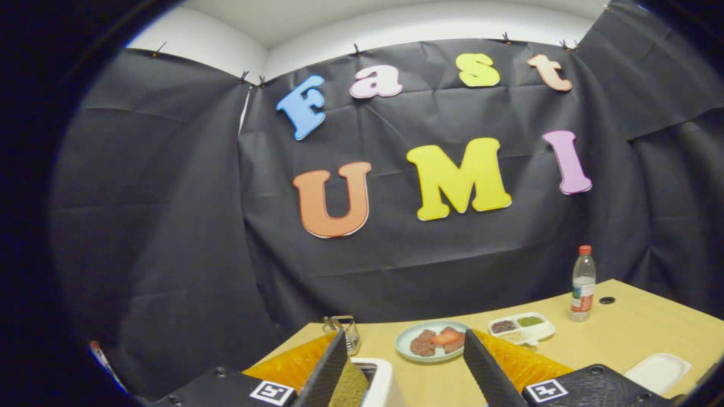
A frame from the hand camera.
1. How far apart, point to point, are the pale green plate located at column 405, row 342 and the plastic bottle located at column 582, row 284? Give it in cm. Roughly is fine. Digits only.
50
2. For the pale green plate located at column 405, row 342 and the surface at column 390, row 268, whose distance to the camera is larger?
surface at column 390, row 268
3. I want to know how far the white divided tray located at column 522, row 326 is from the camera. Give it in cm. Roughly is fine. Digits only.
43
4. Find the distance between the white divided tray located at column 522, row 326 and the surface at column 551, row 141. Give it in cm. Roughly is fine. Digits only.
82
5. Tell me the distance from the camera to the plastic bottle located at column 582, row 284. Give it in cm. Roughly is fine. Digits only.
36
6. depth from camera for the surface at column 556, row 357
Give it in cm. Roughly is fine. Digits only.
26
